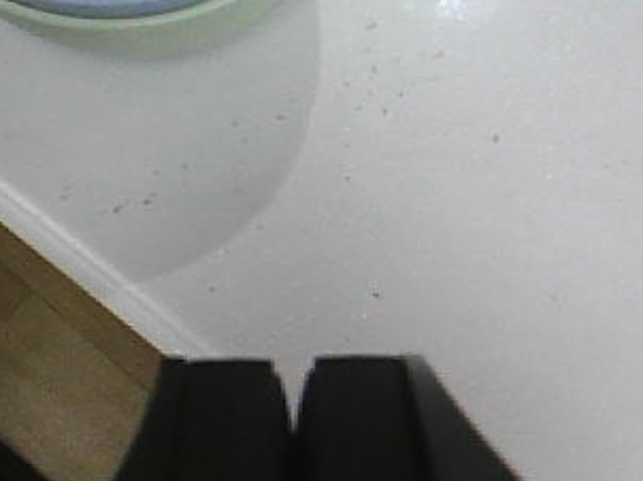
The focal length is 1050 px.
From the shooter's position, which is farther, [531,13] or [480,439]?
[531,13]

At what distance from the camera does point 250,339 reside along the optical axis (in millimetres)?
298

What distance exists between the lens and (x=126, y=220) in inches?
12.12

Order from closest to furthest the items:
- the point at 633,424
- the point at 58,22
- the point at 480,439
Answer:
1. the point at 480,439
2. the point at 58,22
3. the point at 633,424

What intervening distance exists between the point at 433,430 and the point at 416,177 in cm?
21.9

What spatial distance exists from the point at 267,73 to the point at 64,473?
853 mm

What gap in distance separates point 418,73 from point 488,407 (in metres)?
0.102

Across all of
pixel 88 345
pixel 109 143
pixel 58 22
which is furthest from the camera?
pixel 88 345

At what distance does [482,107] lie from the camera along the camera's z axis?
320mm

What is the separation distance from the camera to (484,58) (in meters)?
0.325

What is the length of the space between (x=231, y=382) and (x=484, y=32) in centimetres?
24.4

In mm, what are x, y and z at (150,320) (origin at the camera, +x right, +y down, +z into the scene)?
(-49, 23, 301)

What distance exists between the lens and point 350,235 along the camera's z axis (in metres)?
0.308

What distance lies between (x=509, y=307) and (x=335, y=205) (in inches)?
2.27

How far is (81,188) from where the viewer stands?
0.310 m

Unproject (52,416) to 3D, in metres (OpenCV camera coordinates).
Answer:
(-0.281, 0.182, 1.103)

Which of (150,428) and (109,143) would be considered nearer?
(150,428)

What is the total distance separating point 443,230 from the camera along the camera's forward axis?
0.309 metres

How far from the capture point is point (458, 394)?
0.970 feet

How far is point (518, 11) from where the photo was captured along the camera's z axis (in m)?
0.330

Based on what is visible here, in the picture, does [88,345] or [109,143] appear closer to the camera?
[109,143]

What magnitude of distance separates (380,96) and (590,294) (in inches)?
3.33

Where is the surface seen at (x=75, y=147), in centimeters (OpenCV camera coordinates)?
(-7.5, -2.8, 31.4)
